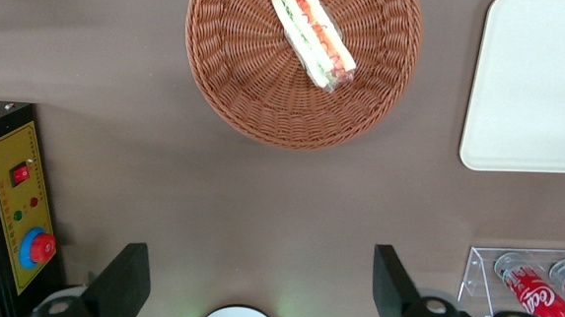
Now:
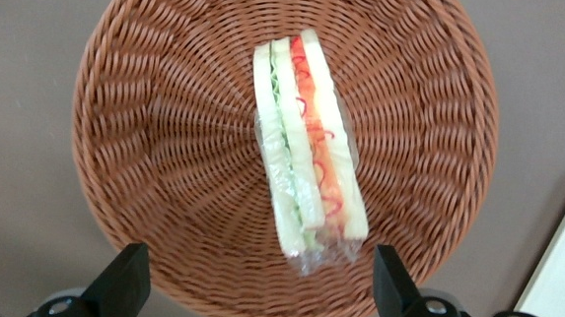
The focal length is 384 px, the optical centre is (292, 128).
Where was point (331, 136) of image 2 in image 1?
[325, 27]
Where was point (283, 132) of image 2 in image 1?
[301, 34]
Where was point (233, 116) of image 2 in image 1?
[271, 38]
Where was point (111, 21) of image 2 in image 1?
[194, 8]
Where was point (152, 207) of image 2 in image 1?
[245, 104]
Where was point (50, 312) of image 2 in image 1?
on the gripper
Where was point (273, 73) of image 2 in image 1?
[285, 5]
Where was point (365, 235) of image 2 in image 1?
[354, 67]
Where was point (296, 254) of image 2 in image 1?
[325, 85]
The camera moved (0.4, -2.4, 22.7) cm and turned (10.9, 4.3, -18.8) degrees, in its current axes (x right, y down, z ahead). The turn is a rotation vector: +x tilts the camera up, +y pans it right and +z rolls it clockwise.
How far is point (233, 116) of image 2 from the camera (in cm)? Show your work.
Match in image 1: (271, 38)
Lens distortion: small
Without the rotation = (271, 38) rotated by (-10.9, -4.3, 18.8) degrees = (261, 105)
Parallax in x = 261 − 233 = 28 px
Pixels from centre = 261 − 292 = -31 px
Depth = (focal length × move right − pixels from centre × move ahead) ÷ parallax = (384 × 0.4 − (-31) × 22.7) ÷ 28 = (153.6 − (-703.7)) ÷ 28 = 857.3 ÷ 28 = 30.6 cm
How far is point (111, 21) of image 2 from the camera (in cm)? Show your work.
Match in image 1: (194, 8)
Lens distortion: small
Without the rotation = (194, 8) rotated by (-10.9, -4.3, 18.8) degrees = (200, 53)
Parallax in x = 200 − 111 = 89 px
Pixels from centre = 200 − 292 = -92 px
Depth = (focal length × move right − pixels from centre × move ahead) ÷ parallax = (384 × 0.4 − (-92) × 22.7) ÷ 89 = (153.6 − (-2088.4)) ÷ 89 = 2242 ÷ 89 = 25.2 cm
